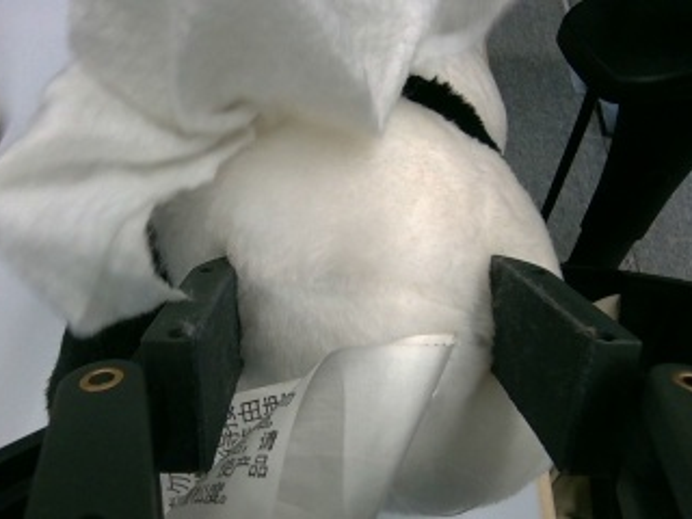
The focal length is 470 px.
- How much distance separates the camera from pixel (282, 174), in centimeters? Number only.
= 11.7
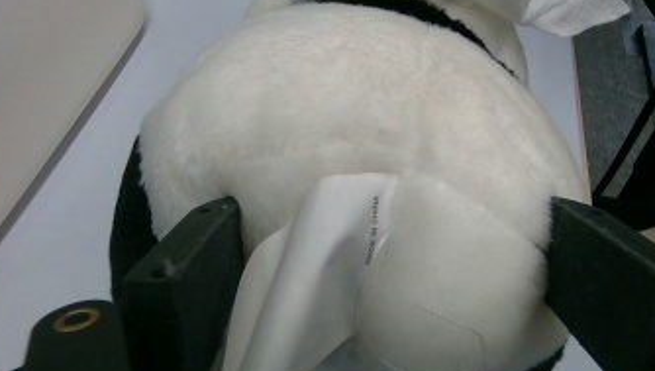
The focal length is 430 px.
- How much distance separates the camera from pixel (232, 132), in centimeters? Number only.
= 9.9
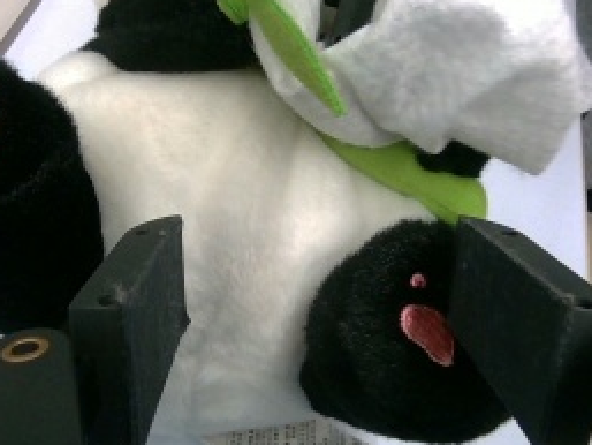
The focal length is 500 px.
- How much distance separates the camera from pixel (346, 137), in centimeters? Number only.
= 11.5
